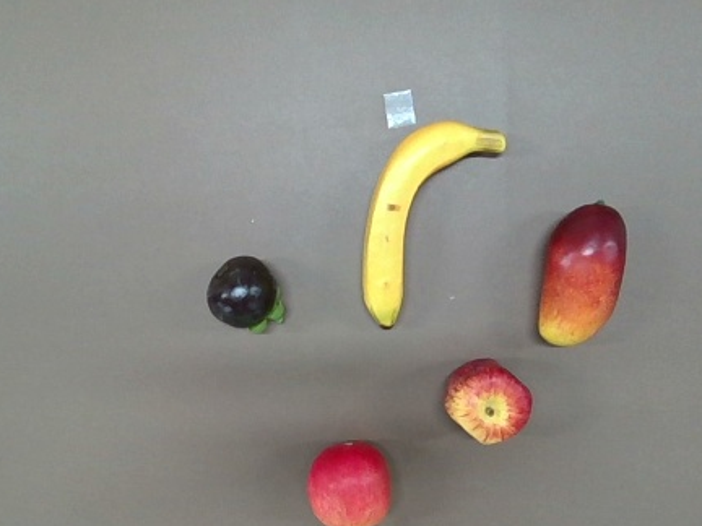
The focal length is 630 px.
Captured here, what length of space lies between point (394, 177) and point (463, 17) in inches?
5.98

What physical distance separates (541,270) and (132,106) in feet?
1.293

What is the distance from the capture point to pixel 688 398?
22.22 inches

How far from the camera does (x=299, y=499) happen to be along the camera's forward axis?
0.592m

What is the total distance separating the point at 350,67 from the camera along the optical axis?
0.560 metres

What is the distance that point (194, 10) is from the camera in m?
0.563

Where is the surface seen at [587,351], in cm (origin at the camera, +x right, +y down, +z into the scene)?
(21.2, 8.0, 56.7)

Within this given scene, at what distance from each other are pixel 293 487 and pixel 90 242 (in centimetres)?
30.2

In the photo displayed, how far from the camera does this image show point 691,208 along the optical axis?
553 mm

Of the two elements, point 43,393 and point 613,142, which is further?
point 43,393

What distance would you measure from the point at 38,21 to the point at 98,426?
377 millimetres

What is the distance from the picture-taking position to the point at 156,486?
598 millimetres

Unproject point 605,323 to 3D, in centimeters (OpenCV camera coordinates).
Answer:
(22.6, 5.5, 56.4)

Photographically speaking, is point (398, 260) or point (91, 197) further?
point (91, 197)

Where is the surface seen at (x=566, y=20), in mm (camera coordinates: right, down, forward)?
(180, -202, 548)

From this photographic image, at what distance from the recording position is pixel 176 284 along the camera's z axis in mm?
582

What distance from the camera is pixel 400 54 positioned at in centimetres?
55.7

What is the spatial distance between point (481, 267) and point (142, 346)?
324 millimetres

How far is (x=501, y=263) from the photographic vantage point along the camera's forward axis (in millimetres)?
566

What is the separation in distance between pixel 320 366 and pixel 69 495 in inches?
11.45
